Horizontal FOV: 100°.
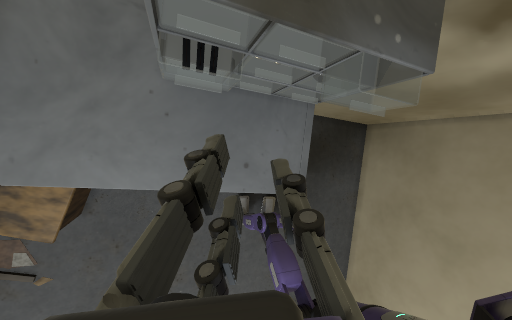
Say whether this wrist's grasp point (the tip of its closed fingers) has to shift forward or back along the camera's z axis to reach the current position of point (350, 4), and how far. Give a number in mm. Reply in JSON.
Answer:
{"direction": "forward", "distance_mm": 109}

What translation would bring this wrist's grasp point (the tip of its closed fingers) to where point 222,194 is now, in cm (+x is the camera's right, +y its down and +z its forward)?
(-22.6, 21.4, 130.8)

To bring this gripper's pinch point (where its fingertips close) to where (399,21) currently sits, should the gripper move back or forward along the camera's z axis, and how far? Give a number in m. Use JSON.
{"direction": "forward", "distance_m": 0.138}

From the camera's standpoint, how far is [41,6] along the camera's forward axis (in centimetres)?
39.2

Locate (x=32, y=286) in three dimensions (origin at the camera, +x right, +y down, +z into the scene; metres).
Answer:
(-1.196, 0.677, 1.150)

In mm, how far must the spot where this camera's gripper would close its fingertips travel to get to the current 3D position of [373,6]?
290

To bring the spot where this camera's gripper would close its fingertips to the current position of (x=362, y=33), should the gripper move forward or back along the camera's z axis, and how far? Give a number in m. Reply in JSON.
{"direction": "forward", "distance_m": 0.119}

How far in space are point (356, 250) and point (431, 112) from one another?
1.224 metres

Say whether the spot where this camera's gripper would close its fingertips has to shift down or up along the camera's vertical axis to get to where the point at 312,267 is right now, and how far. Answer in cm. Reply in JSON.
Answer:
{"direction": "down", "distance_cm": 2.1}

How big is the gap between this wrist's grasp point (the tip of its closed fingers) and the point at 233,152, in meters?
0.391

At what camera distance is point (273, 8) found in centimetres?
22.9

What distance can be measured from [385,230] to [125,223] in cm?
177.8

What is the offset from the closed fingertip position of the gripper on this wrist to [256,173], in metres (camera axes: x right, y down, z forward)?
(0.003, 0.015, 0.411)

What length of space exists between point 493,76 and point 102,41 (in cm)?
107.9

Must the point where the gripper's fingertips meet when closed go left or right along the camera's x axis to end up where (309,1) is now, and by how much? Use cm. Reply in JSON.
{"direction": "right", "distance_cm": 6.2}

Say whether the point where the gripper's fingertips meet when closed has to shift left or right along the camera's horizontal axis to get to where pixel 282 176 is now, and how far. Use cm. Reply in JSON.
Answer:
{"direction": "right", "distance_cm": 1.9}

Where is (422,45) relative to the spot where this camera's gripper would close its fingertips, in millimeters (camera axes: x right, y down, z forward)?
(241, -185, 157)

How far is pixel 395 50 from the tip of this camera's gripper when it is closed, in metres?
0.292

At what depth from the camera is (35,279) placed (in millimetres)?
1152

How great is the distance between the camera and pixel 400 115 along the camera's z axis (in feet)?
4.464
